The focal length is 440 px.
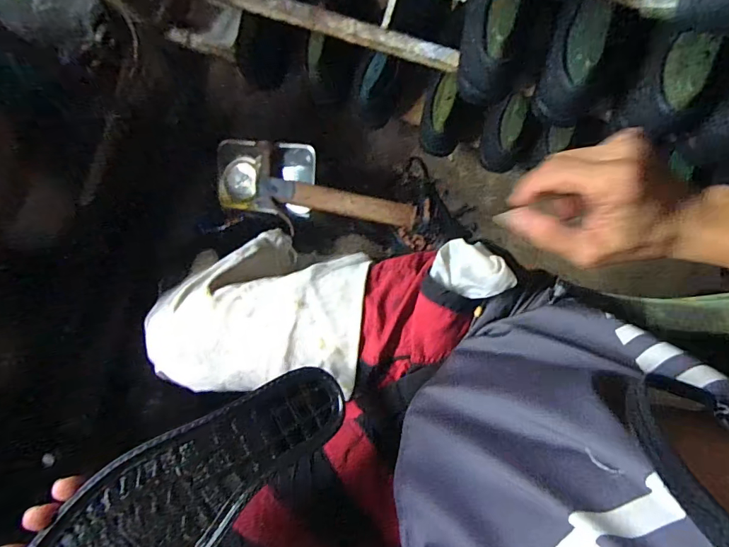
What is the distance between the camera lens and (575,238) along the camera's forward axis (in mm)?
302

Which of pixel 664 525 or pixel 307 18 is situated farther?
pixel 307 18

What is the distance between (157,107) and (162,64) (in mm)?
79

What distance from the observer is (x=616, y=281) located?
890 millimetres

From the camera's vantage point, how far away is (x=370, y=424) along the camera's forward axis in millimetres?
512

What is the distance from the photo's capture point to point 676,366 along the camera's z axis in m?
0.29

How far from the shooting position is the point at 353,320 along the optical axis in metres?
0.45

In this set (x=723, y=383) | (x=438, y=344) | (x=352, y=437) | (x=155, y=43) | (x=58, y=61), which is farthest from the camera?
(x=155, y=43)

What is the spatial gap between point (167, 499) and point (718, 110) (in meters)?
0.69

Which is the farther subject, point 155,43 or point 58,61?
point 155,43

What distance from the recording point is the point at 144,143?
91.4 cm

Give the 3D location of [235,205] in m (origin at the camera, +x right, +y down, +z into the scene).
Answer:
(-0.207, -0.107, 0.753)

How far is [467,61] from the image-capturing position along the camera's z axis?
0.56 m

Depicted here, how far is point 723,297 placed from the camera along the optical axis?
0.44 m

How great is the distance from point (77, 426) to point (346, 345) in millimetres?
704

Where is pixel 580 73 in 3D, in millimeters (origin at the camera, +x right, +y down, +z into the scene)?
(239, -217, 482)

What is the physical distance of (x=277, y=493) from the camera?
0.47m

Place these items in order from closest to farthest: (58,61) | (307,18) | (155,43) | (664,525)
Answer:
(664,525)
(307,18)
(58,61)
(155,43)

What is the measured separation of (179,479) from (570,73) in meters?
0.56

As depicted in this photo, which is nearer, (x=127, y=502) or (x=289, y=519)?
(x=127, y=502)

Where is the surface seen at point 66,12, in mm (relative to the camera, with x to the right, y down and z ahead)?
(-442, -387, 744)

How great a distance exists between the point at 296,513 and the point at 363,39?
60.5cm

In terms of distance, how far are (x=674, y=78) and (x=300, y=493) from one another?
62.8cm
